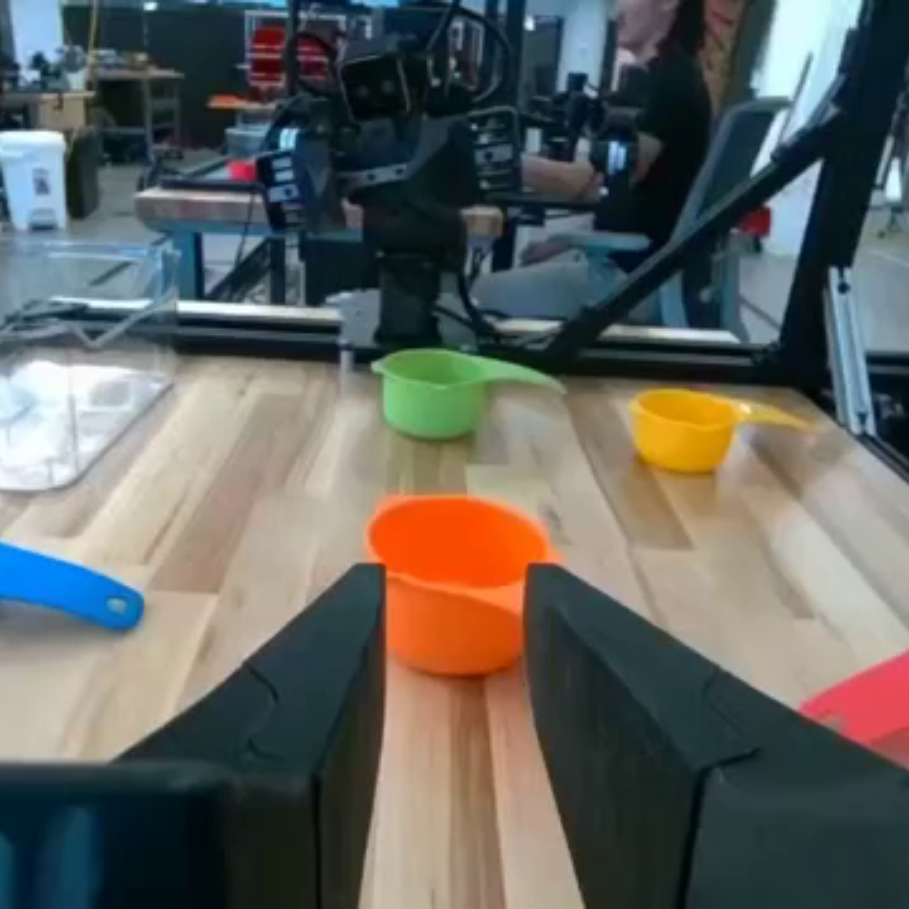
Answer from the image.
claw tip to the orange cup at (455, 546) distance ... 0.300 meters.
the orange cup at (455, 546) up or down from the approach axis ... Down.
